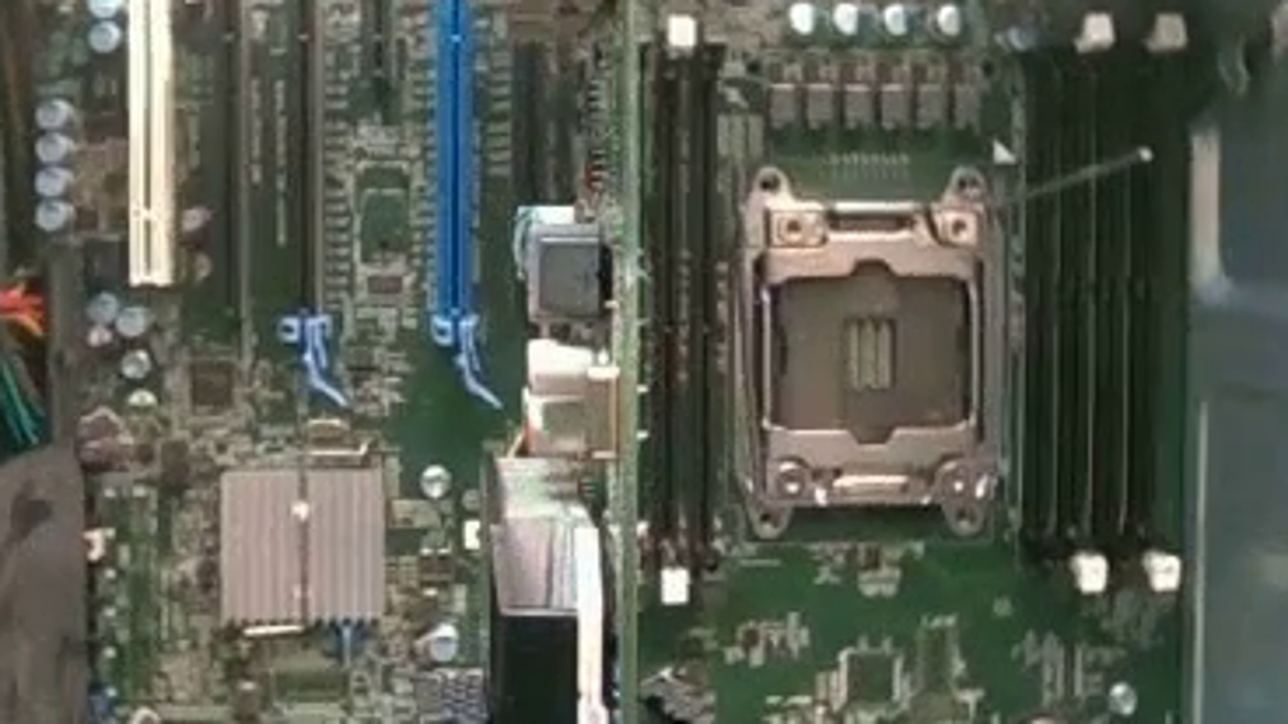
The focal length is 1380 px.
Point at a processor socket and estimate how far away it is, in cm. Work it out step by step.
Position in the image: (869, 389)
Opposite edges: (869, 204), (869, 505)
Apparent span = 505 - 204 = 301 px
Real span ≈ 8.3 cm
Distance from the camera = focal length * real span / apparent span = 1380 * 8.3 / 301 = 38.1 cm
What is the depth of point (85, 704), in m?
0.38
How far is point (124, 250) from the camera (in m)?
0.38
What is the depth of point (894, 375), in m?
0.38
